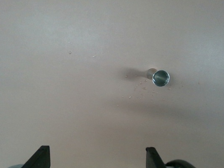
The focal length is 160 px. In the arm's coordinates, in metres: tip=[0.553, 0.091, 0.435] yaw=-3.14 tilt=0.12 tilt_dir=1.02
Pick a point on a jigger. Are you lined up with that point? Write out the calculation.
Jigger: pixel (160, 77)
Spot straight below the gripper: (113, 87)
Offset right in the image ≈ 0.142 m
Offset up in the image ≈ 0.046 m
Image right, in the arm's axes = (cos(yaw), sin(yaw)) = (cos(-3.14), sin(-3.14)) = (-1.000, -0.002)
Image up, in the arm's axes = (-sin(yaw), cos(yaw)) = (0.002, -1.000)
Move = offset right * image right + offset up * image up = 0.142 * (-1.000, -0.002) + 0.046 * (0.002, -1.000) = (-0.142, -0.046) m
New position = tip + move = (0.553, 0.091) + (-0.142, -0.046) = (0.411, 0.045) m
Length of the move = sqrt((-0.142)^2 + (-0.046)^2) = 0.149 m
Lined up (within 0.02 m)? 0.149 >= 0.02, so no
